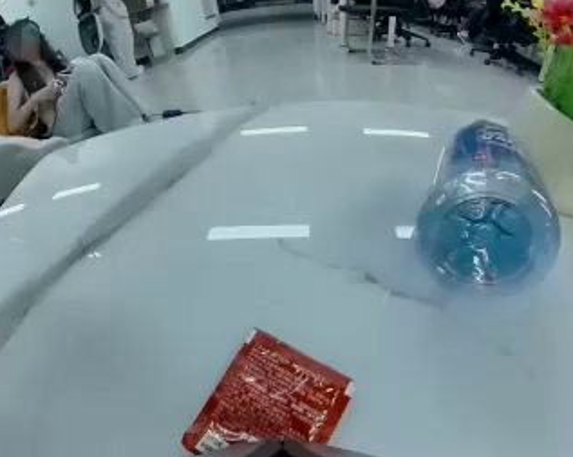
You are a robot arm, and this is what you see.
How much farther away does the spot at pixel (387, 74) sit than the spot at pixel (344, 176) in cm? Roughly is fine. Tell me briefly.
Looks like 166 cm.
Is the spot at pixel (234, 237) more in the foreground than the spot at pixel (98, 158)?
Yes
How far is the spot at pixel (342, 181) from the spot at pixel (422, 134) in cm? Roughly is fine. Tell me briefly.
Approximately 13 cm.
What's farther from the viewpoint: the spot at pixel (422, 134) or the spot at pixel (205, 347)? Tell me briefly.
the spot at pixel (422, 134)
How far from the camera would you say the spot at pixel (342, 181) is in cm? Roughly is fine. Answer in a sentence.
The spot at pixel (342, 181) sits about 23 cm away.
